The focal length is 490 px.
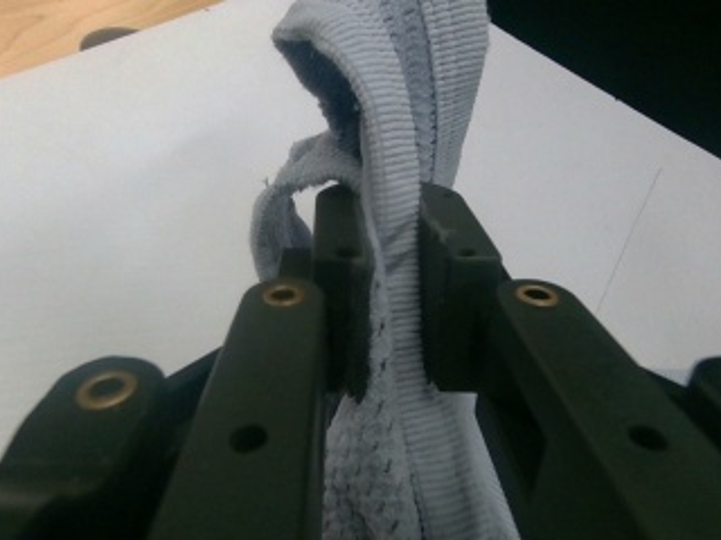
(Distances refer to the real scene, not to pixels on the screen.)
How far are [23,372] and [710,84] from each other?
1.726 ft

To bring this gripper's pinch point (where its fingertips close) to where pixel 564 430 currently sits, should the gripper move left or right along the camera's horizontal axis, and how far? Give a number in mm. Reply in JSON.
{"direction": "right", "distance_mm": 22}

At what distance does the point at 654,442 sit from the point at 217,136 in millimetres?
240

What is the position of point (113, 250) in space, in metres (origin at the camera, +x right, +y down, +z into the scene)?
(-0.102, -0.008, 0.198)

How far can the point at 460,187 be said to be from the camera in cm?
27.9

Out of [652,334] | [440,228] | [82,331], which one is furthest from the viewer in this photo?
[652,334]

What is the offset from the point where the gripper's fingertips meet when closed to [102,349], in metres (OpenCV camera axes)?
(-0.096, 0.034, 0.067)

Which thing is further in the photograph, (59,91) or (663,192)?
(663,192)

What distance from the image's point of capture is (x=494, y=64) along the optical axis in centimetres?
37.1

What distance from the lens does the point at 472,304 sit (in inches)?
3.41

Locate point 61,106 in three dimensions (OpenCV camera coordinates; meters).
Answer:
(-0.146, -0.080, 0.234)

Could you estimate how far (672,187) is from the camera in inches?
13.22

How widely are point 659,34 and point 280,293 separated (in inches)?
19.43

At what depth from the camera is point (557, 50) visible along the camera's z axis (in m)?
0.470

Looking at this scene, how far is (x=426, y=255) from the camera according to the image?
96 mm

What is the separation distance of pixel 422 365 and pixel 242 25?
0.957ft

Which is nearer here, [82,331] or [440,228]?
[440,228]

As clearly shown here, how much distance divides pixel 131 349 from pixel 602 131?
33.9cm

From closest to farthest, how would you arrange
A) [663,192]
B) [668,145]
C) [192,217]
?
1. [192,217]
2. [663,192]
3. [668,145]

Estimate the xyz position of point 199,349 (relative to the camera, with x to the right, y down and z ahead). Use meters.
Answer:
(-0.061, 0.030, 0.185)

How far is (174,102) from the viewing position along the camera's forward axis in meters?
0.256

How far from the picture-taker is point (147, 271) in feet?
0.648

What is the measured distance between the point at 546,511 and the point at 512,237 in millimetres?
215

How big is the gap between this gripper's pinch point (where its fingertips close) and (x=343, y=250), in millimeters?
21

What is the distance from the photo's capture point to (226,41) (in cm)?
29.8

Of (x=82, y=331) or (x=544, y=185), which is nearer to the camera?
(x=82, y=331)

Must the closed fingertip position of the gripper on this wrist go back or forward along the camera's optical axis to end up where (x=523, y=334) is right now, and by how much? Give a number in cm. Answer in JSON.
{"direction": "back", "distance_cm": 3.7}
